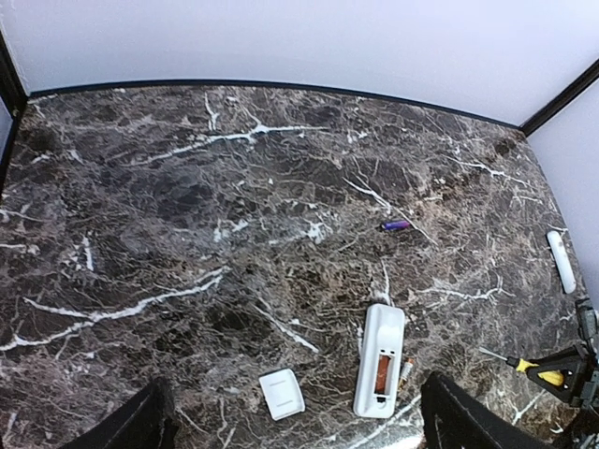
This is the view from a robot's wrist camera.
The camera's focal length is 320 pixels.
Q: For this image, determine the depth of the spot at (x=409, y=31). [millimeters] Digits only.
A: 428
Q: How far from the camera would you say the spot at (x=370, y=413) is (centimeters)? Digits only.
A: 29.8
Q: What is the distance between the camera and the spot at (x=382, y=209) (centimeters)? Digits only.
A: 43.4
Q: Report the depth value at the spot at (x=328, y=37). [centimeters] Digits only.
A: 42.7
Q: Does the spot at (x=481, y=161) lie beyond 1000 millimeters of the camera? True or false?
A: false
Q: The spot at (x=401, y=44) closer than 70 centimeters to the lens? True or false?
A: true
